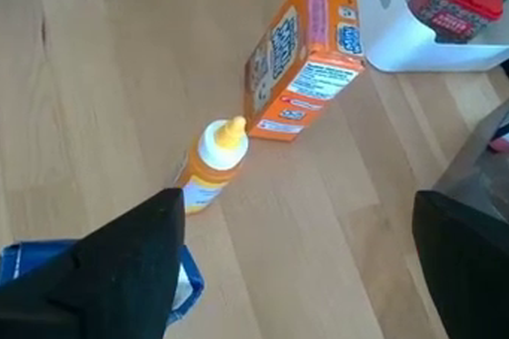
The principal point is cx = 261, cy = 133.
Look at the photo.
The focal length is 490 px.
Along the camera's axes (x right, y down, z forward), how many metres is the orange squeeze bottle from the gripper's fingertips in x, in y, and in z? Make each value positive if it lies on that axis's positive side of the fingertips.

[-0.036, -0.001, 0.171]

